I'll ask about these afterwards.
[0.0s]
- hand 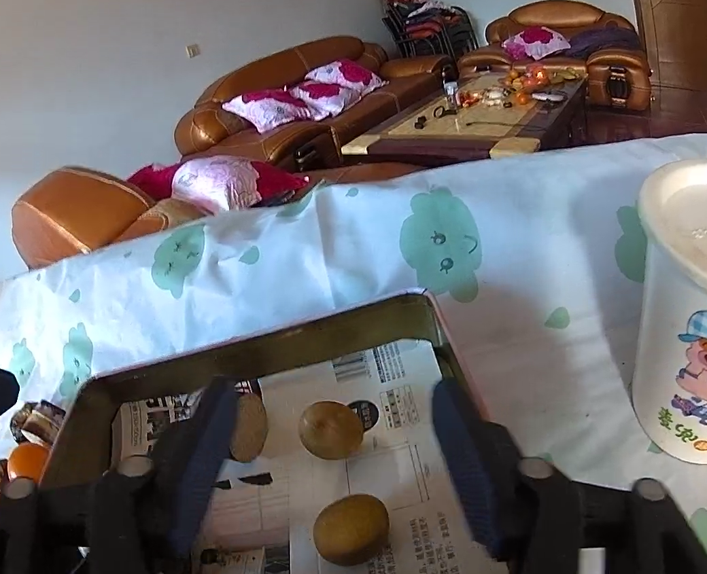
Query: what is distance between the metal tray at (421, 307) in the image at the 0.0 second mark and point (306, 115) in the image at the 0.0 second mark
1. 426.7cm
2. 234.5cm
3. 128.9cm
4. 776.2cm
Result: 2.
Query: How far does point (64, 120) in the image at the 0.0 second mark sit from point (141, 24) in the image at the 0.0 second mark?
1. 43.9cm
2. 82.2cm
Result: 2.
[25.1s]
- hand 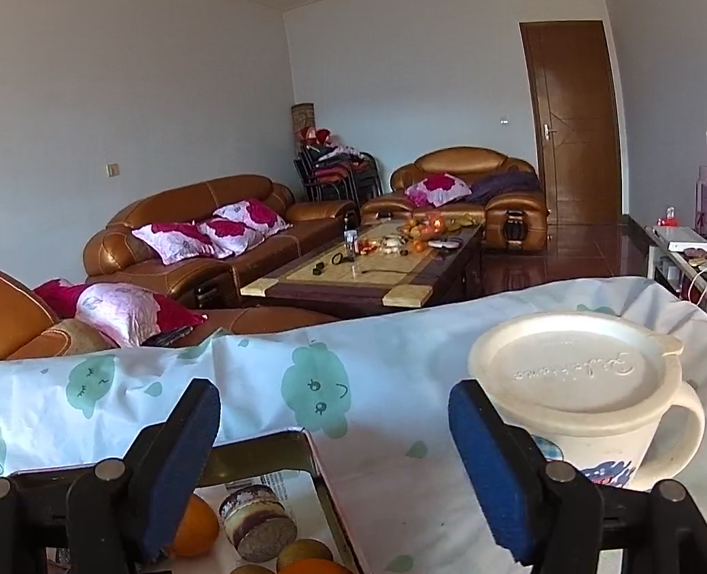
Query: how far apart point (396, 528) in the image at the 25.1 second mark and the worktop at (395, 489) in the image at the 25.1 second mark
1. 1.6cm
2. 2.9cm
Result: 2.
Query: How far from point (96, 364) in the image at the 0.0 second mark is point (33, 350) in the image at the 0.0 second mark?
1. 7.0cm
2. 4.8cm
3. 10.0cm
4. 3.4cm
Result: 3.
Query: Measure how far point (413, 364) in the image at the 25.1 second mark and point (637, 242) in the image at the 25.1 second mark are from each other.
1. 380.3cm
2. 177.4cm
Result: 1.
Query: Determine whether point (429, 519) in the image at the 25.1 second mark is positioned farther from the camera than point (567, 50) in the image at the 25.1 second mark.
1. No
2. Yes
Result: 1.
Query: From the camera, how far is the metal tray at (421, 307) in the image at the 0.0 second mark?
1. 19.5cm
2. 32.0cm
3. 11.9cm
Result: 1.
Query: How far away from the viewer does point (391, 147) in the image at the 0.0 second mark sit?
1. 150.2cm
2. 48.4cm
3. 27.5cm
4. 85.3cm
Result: 1.
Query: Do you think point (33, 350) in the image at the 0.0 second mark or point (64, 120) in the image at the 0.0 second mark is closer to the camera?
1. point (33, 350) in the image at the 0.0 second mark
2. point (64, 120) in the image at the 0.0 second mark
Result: 1.
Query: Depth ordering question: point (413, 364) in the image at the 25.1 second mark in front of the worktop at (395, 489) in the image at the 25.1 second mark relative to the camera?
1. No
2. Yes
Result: 1.
